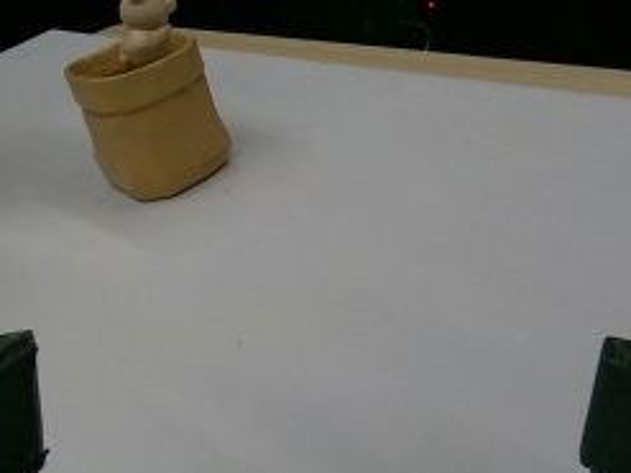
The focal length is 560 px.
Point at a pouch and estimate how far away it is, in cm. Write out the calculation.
Pixel: (149, 113)
Endpoints: (133, 67), (178, 189)
Span in pixels = √((178 − 133)² + (189 − 67)²) = 130 px
Actual span ≈ 7.2 cm
Depth = focal length × actual span / span in pixels = 560 × 7.2 / 130 = 31.0 cm
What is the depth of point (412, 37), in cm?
157.2
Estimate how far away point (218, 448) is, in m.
0.20
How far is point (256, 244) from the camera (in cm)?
29.1
